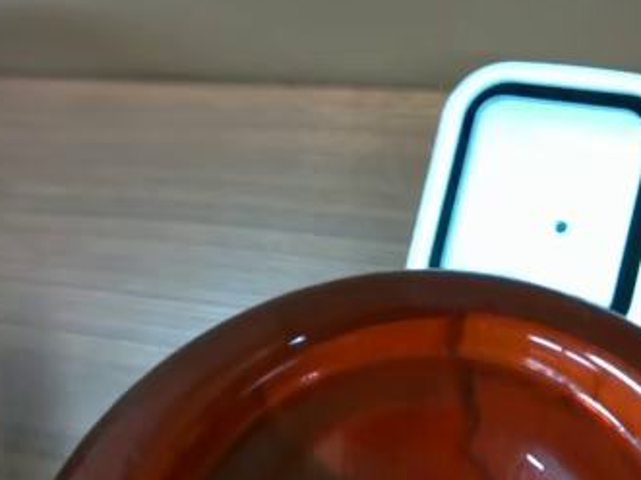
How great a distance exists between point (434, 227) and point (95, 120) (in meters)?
0.31

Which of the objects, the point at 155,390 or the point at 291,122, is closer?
the point at 155,390

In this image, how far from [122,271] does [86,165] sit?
9.6 centimetres

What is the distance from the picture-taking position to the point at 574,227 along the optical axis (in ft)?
0.69

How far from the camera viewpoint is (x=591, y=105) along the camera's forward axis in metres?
0.21

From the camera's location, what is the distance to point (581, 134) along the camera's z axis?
0.21 meters

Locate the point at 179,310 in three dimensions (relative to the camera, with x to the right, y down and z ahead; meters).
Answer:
(-0.075, 0.039, 0.358)

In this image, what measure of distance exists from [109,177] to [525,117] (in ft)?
0.96

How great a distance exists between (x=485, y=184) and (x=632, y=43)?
12.5 cm

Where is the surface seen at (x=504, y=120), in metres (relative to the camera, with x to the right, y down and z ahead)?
(0.069, -0.045, 0.229)

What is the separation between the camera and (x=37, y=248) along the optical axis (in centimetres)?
42.7

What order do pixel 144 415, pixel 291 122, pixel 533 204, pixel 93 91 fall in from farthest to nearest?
1. pixel 93 91
2. pixel 291 122
3. pixel 533 204
4. pixel 144 415

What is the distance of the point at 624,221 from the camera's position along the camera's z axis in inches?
7.92

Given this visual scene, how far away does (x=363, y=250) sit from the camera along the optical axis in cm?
32.9

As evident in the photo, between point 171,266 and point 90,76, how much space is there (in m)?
0.19

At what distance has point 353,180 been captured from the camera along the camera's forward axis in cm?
35.3

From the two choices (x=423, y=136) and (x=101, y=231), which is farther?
(x=101, y=231)

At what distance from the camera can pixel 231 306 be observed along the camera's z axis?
0.35 m

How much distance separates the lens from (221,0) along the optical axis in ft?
1.20

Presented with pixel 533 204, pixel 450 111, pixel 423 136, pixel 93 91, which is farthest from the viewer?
pixel 93 91

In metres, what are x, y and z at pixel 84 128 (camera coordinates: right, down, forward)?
(-0.157, -0.075, 0.467)

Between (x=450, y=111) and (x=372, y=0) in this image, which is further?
(x=372, y=0)

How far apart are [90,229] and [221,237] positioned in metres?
0.10
